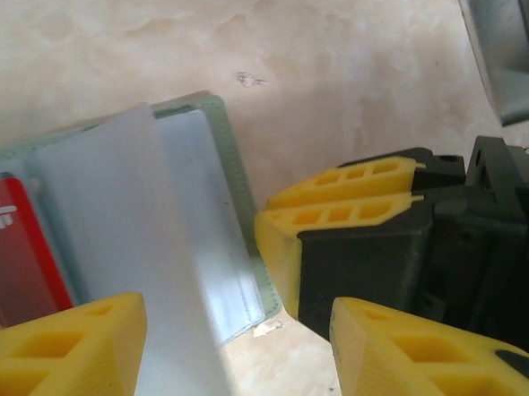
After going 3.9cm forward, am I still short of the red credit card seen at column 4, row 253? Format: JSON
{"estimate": false}
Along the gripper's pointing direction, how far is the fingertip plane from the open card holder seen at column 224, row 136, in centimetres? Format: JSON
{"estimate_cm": 7.7}
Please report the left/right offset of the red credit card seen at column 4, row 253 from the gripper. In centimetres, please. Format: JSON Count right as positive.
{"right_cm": -7.4}
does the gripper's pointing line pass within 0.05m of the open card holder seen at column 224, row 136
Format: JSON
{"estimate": true}
